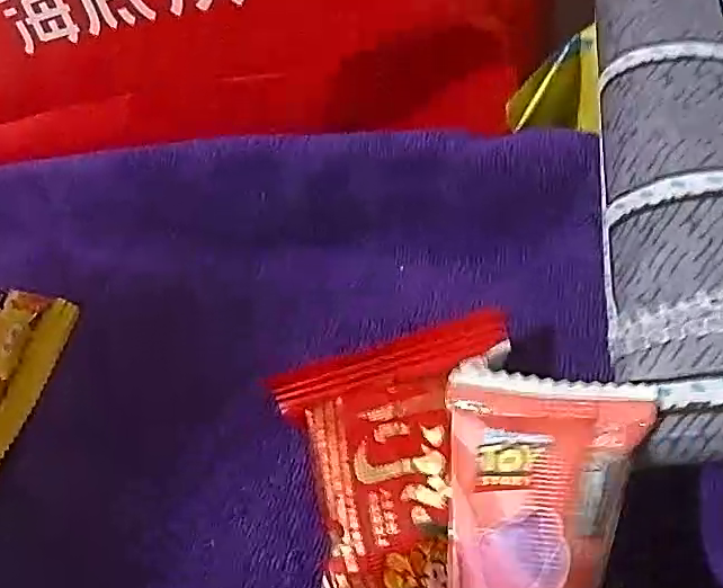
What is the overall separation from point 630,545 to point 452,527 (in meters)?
0.041

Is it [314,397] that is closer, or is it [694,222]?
[694,222]

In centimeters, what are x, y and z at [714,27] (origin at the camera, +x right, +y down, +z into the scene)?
(7.8, -6.7, 14.2)

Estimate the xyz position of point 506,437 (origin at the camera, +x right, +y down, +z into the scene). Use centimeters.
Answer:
(2.5, 2.4, 11.5)

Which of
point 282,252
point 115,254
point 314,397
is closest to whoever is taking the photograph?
point 314,397

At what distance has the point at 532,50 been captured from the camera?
0.187 meters

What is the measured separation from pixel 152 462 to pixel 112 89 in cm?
12.2

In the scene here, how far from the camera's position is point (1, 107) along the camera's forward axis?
23.7 centimetres

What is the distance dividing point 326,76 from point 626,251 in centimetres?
10.4

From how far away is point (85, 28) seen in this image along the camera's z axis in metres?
0.198

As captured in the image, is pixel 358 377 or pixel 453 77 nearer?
pixel 358 377

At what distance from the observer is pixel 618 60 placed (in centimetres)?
15.2

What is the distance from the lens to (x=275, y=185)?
20.0 cm

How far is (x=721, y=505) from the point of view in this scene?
0.113m

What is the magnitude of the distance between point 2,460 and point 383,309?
5.11 inches

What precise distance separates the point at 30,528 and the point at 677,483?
172 mm

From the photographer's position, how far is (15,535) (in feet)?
0.584

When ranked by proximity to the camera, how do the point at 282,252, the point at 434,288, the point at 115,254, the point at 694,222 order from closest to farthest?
the point at 694,222 → the point at 434,288 → the point at 282,252 → the point at 115,254

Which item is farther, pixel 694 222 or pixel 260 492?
pixel 260 492

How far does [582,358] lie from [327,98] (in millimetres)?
105

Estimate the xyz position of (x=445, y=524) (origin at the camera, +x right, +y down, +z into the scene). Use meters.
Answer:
(0.015, 0.044, 0.126)

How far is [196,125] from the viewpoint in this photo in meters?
0.219

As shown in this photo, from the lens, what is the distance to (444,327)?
6.30 inches
